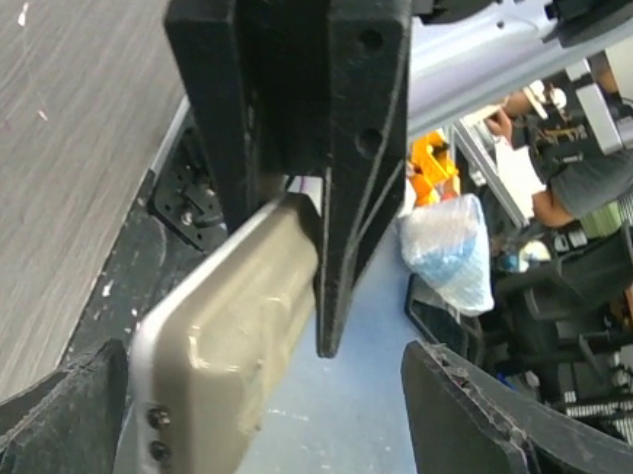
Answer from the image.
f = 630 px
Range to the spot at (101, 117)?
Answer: 527 mm
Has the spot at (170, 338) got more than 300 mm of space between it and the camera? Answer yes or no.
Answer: no
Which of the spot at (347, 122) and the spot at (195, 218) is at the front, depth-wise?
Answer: the spot at (347, 122)
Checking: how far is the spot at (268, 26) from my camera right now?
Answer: 199 mm
